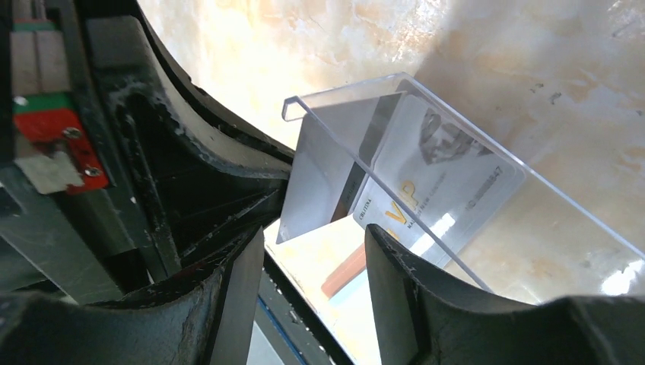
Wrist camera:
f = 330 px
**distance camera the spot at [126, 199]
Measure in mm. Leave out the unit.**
71

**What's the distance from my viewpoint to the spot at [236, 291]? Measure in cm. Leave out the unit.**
9.9

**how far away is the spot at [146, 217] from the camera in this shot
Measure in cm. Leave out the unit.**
8.5

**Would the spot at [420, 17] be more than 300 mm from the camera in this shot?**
no

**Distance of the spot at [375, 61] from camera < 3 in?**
no

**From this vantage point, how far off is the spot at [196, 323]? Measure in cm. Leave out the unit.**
6.8

